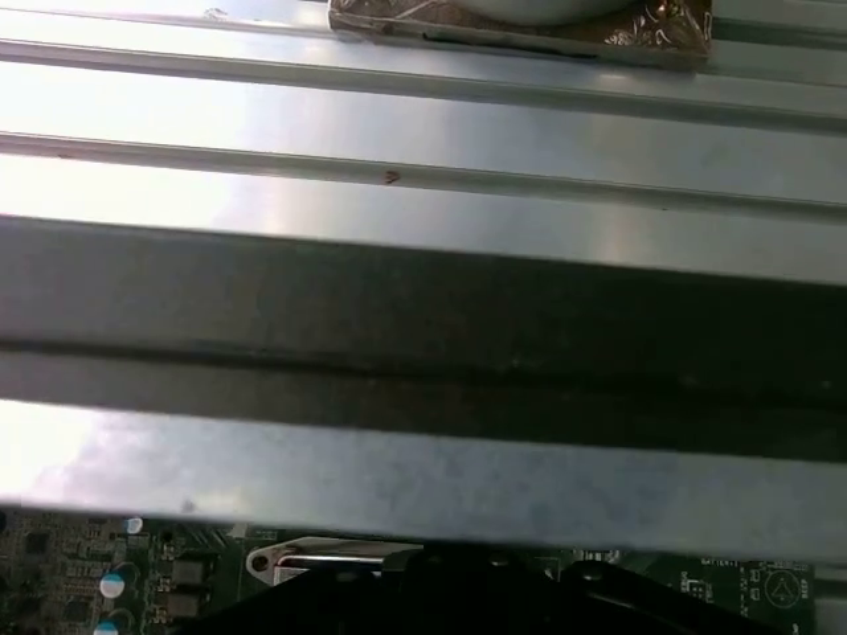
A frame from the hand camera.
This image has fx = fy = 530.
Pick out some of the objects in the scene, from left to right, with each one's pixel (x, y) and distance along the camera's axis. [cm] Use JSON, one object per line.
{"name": "green circuit board", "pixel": [61, 574], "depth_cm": 17.2}
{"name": "white round object", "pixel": [113, 585], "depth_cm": 16.4}
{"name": "white round object", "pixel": [133, 525], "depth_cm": 17.4}
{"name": "brown plastic-wrapped box", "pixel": [666, 33], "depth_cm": 21.4}

